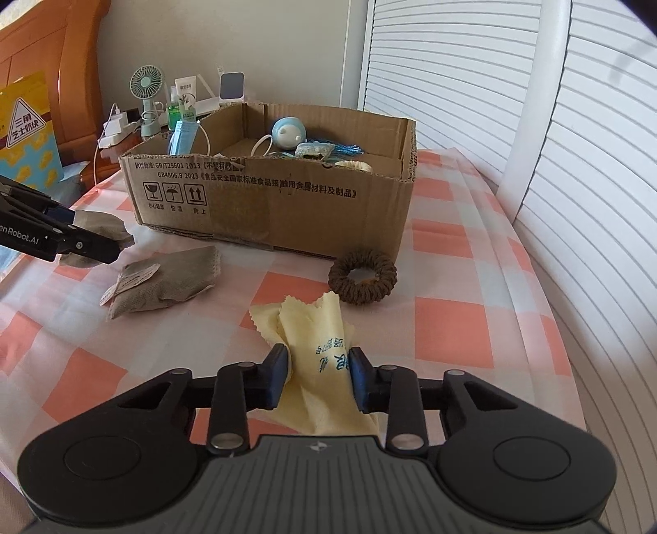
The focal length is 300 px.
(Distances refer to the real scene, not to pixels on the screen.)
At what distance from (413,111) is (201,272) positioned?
2.165ft

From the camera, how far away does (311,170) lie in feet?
0.636

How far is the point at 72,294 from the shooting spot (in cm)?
20.4

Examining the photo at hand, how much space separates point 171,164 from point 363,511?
0.251 m

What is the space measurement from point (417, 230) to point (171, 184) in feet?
0.745

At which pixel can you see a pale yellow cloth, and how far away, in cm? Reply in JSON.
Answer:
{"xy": [316, 324], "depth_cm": 14.7}

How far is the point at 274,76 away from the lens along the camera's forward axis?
0.836 metres

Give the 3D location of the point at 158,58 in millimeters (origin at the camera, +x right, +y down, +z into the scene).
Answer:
(-517, -723, 684)

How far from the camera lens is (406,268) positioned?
23.8 cm

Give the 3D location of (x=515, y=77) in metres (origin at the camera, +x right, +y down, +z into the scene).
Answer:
(0.295, -0.310, 0.310)

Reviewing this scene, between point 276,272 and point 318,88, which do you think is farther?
point 318,88

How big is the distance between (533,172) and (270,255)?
0.343 metres

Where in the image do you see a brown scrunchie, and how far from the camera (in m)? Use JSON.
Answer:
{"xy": [364, 277], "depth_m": 0.219}

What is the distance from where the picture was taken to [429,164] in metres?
0.410

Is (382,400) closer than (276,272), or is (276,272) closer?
(382,400)

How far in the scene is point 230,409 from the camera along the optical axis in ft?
0.224

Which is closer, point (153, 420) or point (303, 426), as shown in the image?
point (153, 420)

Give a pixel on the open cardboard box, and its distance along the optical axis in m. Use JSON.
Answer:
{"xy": [267, 205], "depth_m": 0.220}

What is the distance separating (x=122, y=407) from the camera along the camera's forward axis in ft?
0.212

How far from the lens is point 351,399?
0.123m
